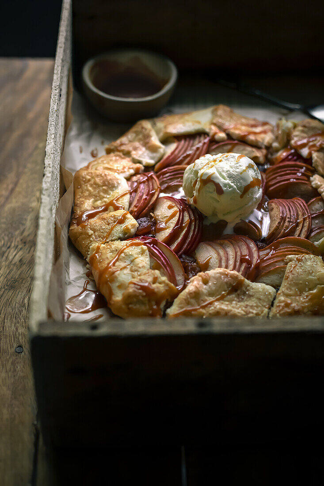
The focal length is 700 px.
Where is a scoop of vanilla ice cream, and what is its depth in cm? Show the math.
Pixel: (223, 186)
Opposite edges: (184, 180), (261, 192)
Size in pixels = √((261 − 184)² + (192 − 180)²) = 78 px
True size ≈ 5.9 cm
Depth = focal length × true size ÷ size in pixels = 700 × 5.9 ÷ 78 = 52.9 cm
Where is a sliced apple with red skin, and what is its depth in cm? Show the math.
Pixel: (228, 254)
Opposite edges: (195, 253), (258, 255)
Size in pixels = √((258 − 195)² + (255 − 253)²) = 63 px
True size ≈ 4.6 cm
Depth = focal length × true size ÷ size in pixels = 700 × 4.6 ÷ 63 = 51.1 cm
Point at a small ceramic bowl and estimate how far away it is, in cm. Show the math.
Pixel: (129, 83)
Opposite edges: (83, 86), (175, 81)
Size in pixels = √((175 − 83)² + (86 − 81)²) = 92 px
True size ≈ 9.0 cm
Depth = focal length × true size ÷ size in pixels = 700 × 9.0 ÷ 92 = 68.5 cm
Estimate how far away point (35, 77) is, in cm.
77.3
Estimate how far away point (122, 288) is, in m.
0.49
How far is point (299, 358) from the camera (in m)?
0.43
